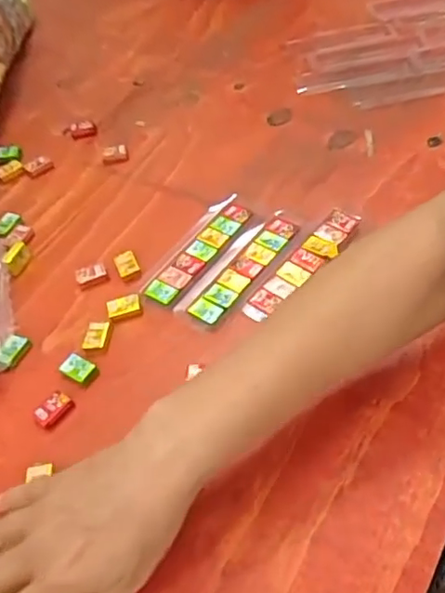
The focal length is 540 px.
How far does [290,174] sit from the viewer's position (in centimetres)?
52.8

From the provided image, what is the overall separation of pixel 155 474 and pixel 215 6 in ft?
2.18

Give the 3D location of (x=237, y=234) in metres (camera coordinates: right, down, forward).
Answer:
(0.017, -0.053, 0.479)

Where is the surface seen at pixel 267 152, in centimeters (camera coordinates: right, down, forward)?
(5.0, -14.3, 55.2)

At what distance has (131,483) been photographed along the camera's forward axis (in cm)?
28.5

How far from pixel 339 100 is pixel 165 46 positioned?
10.03 inches

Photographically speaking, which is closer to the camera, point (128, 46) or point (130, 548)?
point (130, 548)

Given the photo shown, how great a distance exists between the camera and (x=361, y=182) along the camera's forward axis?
1.640ft

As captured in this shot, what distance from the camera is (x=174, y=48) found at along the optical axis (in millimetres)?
702

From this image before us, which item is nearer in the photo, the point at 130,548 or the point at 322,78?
the point at 130,548

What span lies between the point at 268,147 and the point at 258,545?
382mm

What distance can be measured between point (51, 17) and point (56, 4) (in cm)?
3.8

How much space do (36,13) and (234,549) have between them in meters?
0.75

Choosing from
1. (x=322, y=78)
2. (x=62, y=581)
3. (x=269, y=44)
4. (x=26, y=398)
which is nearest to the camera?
(x=62, y=581)

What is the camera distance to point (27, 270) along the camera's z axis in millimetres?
508

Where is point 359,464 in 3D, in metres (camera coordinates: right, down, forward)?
(0.090, 0.110, 0.337)

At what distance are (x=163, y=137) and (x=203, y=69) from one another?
0.13 meters

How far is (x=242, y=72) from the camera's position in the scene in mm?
646

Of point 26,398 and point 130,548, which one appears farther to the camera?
point 26,398

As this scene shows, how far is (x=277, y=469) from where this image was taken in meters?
0.35

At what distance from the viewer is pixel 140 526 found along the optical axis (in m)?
0.28

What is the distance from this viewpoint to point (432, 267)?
0.963 feet

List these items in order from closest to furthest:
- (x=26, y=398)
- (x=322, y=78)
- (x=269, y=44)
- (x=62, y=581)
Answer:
1. (x=62, y=581)
2. (x=26, y=398)
3. (x=322, y=78)
4. (x=269, y=44)
